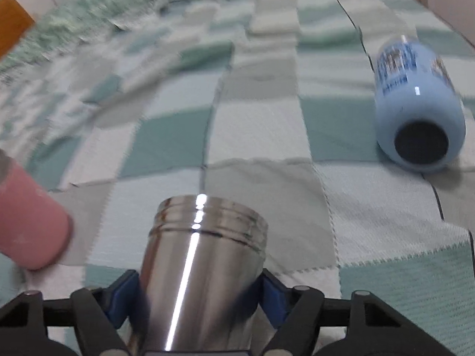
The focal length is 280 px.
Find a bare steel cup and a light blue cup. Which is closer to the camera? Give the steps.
Bare steel cup: at (200, 271), depth: about 10.8 cm
Light blue cup: at (416, 103), depth: about 13.7 cm
Depths: 10.8 < 13.7
Closer to the camera: bare steel cup
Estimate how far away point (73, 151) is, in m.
0.364
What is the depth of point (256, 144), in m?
0.251
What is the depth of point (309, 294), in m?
0.088
